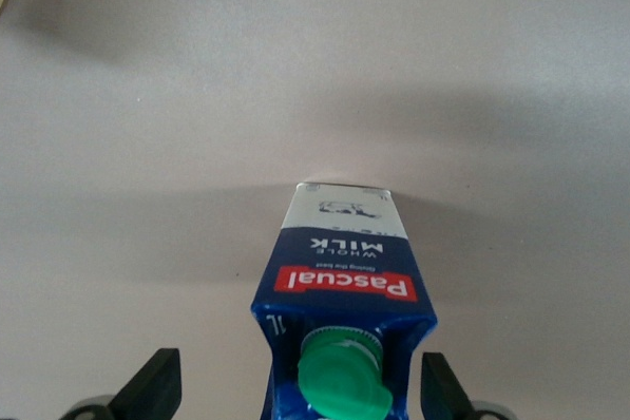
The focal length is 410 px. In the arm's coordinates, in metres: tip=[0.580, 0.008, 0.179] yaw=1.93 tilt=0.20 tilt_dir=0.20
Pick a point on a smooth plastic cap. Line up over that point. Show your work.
Smooth plastic cap: at (341, 358)
Where the gripper would land: (301, 374)
Offset right in the picture: about 0.017 m
Offset up in the picture: about 0.018 m
Picture right, in the arm's axes = (cos(yaw), sin(yaw)) = (cos(1.93), sin(1.93)) = (-0.352, 0.936)
Picture up, in the arm's axes = (-sin(yaw), cos(yaw)) = (-0.936, -0.352)
Move = offset right * picture right + offset up * picture up = 0.017 * (-0.352, 0.936) + 0.018 * (-0.936, -0.352) = (-0.023, 0.010) m
New position = tip + move = (0.580, 0.008) + (-0.023, 0.010) = (0.557, 0.018) m
Distance to move = sqrt((-0.023)^2 + 0.010^2) = 0.025 m
Lined up before moving (within 0.02 m)? 0.025 >= 0.02, so no
